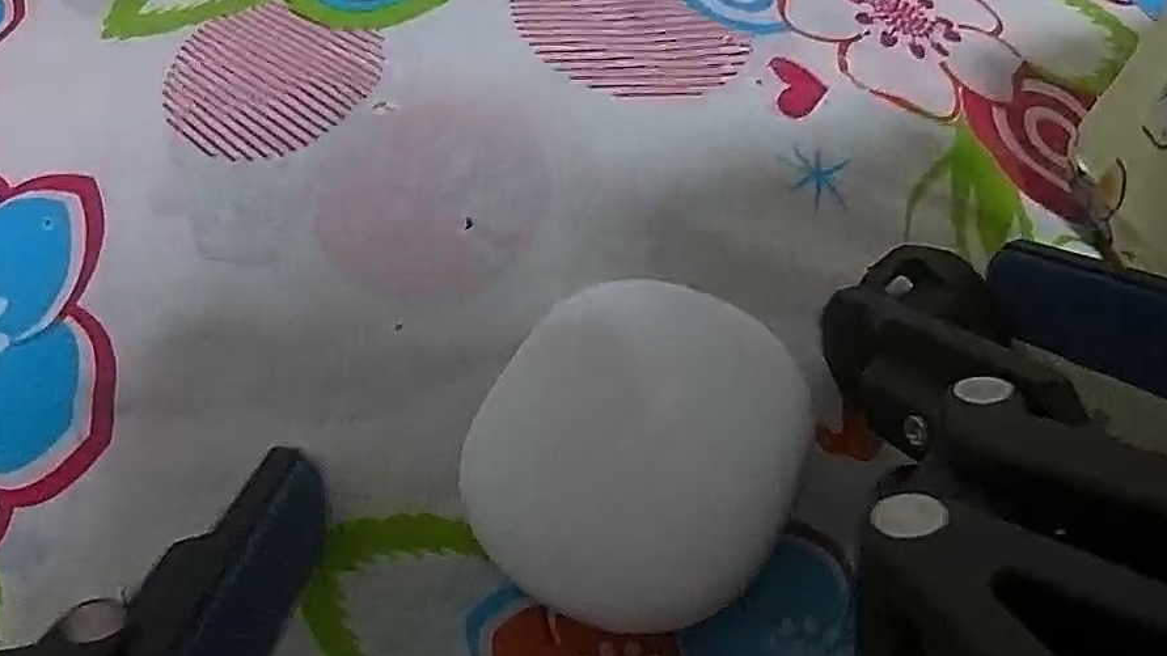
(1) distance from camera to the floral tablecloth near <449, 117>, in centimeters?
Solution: That's 16.6 centimeters.
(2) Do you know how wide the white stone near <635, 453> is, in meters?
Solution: That'd be about 0.045 meters.
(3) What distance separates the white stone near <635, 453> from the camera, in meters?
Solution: Close to 0.103 meters.
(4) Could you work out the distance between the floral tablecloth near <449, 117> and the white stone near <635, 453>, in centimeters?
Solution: Close to 9.1 centimeters.
